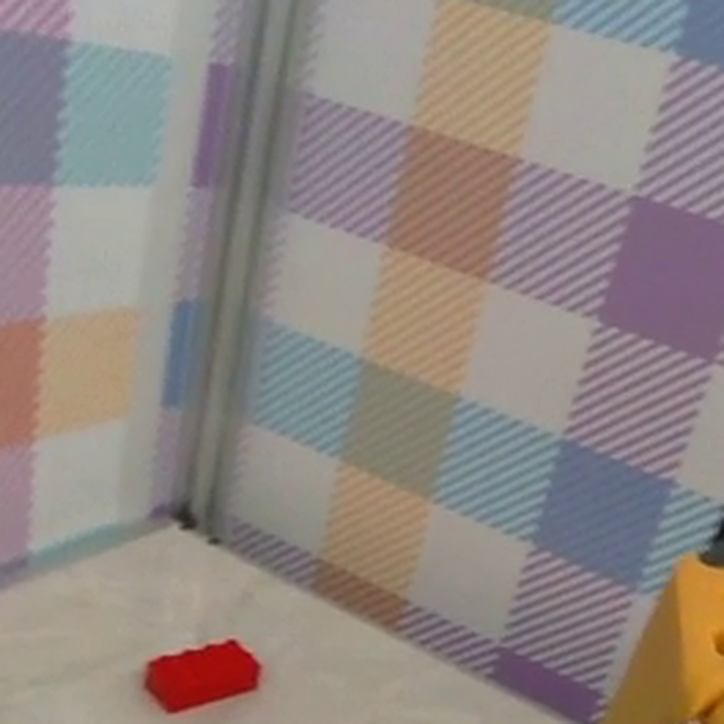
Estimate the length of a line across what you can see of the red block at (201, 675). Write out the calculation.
True size: about 6.6 cm
Endpoints: (150, 689), (256, 662)
Apparent size = sqrt((256 - 150)^2 + (689 - 662)^2) = 109 px
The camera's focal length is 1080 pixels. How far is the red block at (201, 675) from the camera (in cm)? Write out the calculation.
Depth = focal length * true size / apparent size = 1080 * 6.6 / 109 = 65.4 cm
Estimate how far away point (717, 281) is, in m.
0.707
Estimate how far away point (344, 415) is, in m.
0.861
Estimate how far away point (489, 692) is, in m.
0.751
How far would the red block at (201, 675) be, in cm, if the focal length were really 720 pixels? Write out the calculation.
Depth = focal length * true size / apparent size = 720 * 6.6 / 109 = 43.6 cm
